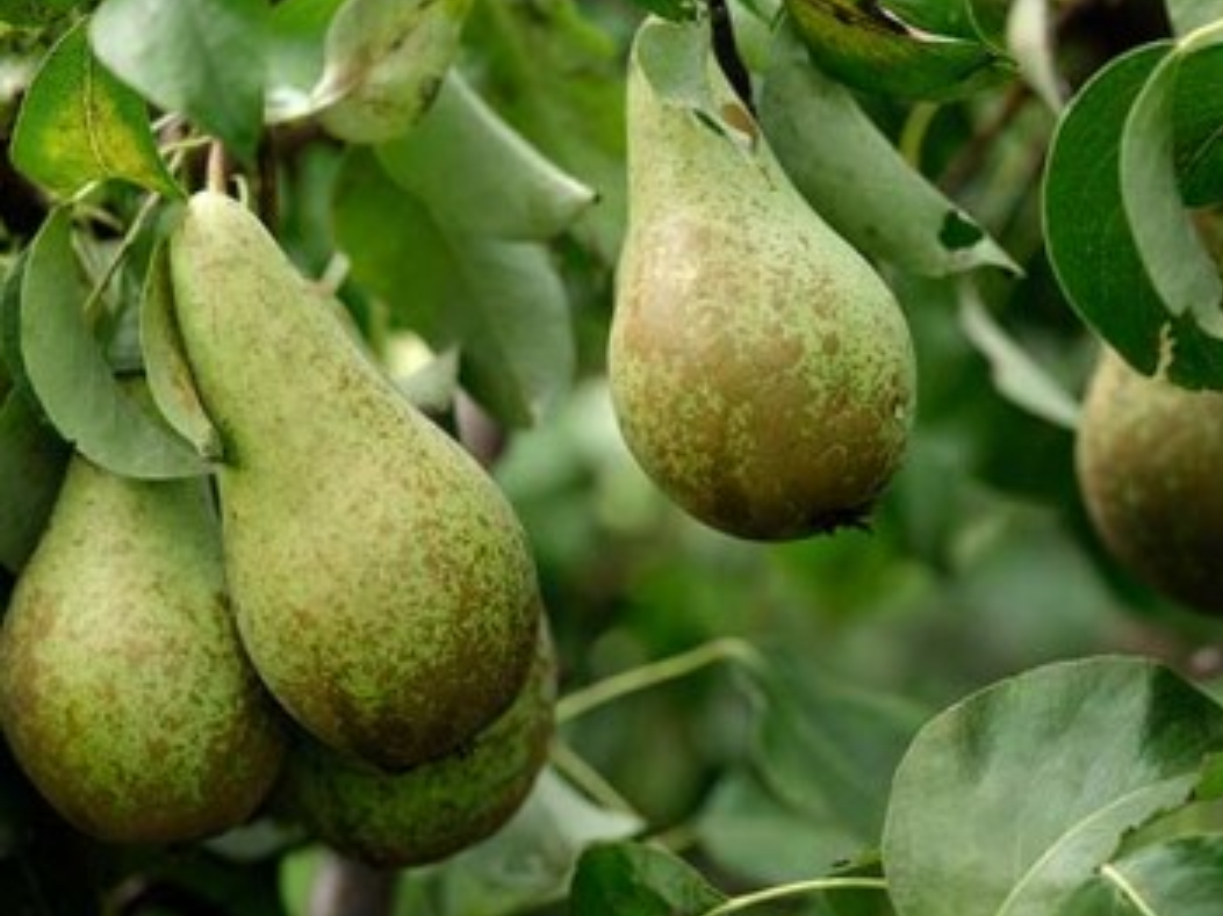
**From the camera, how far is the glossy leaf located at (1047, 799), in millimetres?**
roughly 937 mm

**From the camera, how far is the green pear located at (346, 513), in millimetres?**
roughly 971 mm

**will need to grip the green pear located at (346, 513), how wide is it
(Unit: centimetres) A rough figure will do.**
roughly 5 cm

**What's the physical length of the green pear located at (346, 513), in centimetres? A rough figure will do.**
roughly 12 cm

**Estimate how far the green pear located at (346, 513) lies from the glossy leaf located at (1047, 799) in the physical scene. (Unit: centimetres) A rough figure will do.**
roughly 15 cm

